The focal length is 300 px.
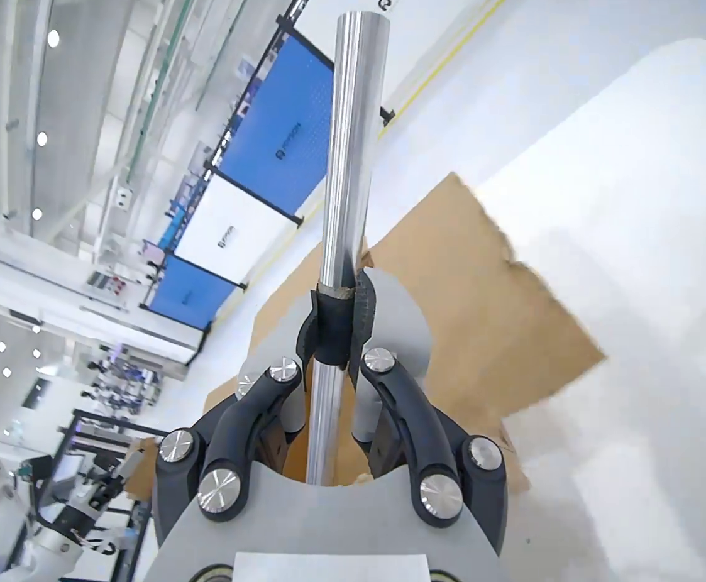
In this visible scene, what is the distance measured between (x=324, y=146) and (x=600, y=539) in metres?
3.11

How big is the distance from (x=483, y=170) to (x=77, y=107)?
533.5cm

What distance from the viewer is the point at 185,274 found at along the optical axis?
154.83 inches

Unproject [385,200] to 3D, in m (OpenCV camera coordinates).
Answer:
(0.196, -0.624, 2.110)

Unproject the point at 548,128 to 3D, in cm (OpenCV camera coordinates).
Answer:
(82.1, -68.6, 124.8)

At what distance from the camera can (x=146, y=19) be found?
10.808 ft

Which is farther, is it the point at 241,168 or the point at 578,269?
the point at 241,168

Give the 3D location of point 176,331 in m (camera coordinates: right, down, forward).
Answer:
(-2.704, 0.623, 4.426)

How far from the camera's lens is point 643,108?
0.33 m

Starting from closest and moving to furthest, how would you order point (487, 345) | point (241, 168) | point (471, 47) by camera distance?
point (487, 345)
point (471, 47)
point (241, 168)

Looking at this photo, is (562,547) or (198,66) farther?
(198,66)

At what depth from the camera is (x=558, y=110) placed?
1245mm

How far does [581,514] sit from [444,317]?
195 mm

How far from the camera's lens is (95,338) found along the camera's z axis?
3.91 meters

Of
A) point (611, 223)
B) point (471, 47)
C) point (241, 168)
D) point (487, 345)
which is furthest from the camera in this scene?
point (241, 168)

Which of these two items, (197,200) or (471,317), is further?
(197,200)

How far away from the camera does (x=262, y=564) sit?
52 millimetres

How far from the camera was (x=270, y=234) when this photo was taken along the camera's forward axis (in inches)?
140.21

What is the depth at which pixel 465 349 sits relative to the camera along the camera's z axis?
216 mm

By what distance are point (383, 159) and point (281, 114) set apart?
1.04 m

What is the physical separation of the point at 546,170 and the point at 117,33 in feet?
16.94

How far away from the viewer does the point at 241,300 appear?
4.13 m

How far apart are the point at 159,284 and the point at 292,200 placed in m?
2.31
